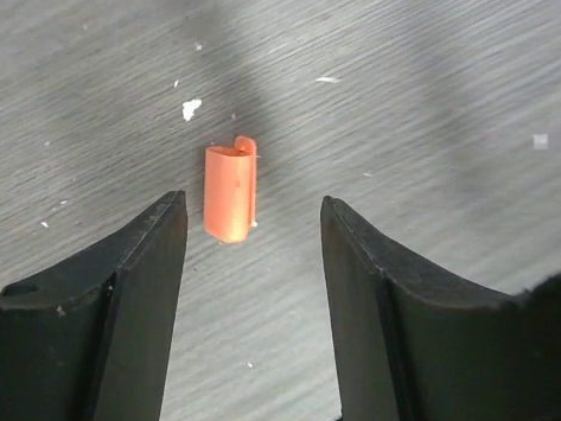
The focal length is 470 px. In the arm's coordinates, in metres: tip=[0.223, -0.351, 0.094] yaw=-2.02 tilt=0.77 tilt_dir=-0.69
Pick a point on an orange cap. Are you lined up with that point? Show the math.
Orange cap: pixel (230, 166)
Where the gripper would land if it went straight down: (228, 175)
Error right in the picture ≈ 0.001 m
Error up in the picture ≈ 0.004 m
Picture right, in the arm's axes = (cos(yaw), sin(yaw)) = (cos(-2.02), sin(-2.02)) = (-0.434, -0.901)
Picture up, in the arm's axes = (-sin(yaw), cos(yaw)) = (0.901, -0.434)
Move = error right · picture right + error up · picture up = 0.001 · (-0.434, -0.901) + 0.004 · (0.901, -0.434) = (0.003, -0.003) m
New position = tip + move = (0.223, -0.351) + (0.003, -0.003) = (0.226, -0.354) m
Distance to move = √(0.003² + (-0.003)²) = 0.004 m
Lined up (within 0.02 m)? 0.004 < 0.02, so yes
